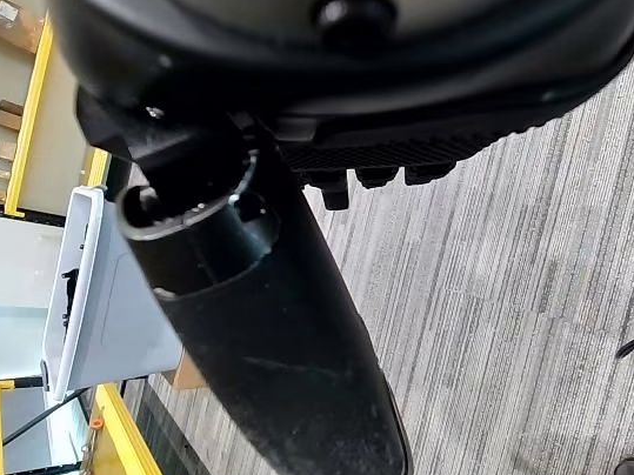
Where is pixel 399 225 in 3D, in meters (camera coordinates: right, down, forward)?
(0.188, -0.030, 0.812)

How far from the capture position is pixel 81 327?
0.897m

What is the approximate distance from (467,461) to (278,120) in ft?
2.435

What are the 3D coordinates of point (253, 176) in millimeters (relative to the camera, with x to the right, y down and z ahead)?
(-13, -12, 72)

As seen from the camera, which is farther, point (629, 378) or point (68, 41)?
point (629, 378)

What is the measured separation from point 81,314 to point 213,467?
2.280 feet

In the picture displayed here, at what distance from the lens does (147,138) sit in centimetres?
6.9

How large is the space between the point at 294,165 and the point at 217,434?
1.366 m

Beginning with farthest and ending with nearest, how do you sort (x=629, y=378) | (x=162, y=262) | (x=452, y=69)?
(x=629, y=378)
(x=162, y=262)
(x=452, y=69)

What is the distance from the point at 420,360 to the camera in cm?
71.2

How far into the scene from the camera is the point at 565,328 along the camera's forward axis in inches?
21.53

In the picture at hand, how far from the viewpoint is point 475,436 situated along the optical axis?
60.9cm

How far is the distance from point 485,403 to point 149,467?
1.076m

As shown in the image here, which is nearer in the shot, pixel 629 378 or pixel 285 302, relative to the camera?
pixel 285 302

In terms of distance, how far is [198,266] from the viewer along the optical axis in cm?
7.4

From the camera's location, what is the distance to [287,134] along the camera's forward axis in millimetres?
68

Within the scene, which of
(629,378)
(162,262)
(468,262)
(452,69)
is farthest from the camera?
(468,262)

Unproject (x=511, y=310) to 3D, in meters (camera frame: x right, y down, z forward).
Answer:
(0.339, 0.128, 0.606)

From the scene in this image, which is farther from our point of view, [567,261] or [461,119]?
[567,261]

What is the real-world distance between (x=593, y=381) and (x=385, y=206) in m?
0.518

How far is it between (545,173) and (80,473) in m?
2.040

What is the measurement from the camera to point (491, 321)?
0.626 meters

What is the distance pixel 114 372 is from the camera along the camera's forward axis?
97.6 cm
